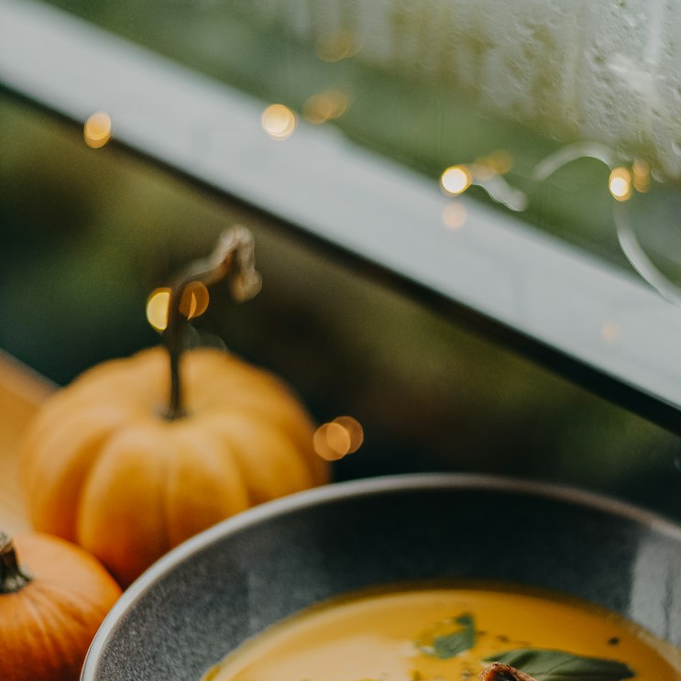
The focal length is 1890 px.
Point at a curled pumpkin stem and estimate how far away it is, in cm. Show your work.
Location: (206, 274)
Edge pixels: (165, 417), (244, 226)
Size in the image = sqrt((244 - 165)^2 + (417 - 226)^2) = 207 px
Actual size ≈ 7.0 cm
Depth = focal length * actual size / size in the image = 1890 * 7.0 / 207 = 63.9 cm
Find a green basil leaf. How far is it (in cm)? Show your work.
Location: (564, 666)
Edge pixels: (487, 656), (632, 675)
Size in the image = sqrt((632 - 487)^2 + (675 - 656)^2) = 146 px
Actual size ≈ 4.3 cm
Depth = focal length * actual size / size in the image = 1890 * 4.3 / 146 = 55.7 cm
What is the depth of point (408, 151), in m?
0.712
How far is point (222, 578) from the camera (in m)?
0.586
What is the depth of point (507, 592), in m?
0.595
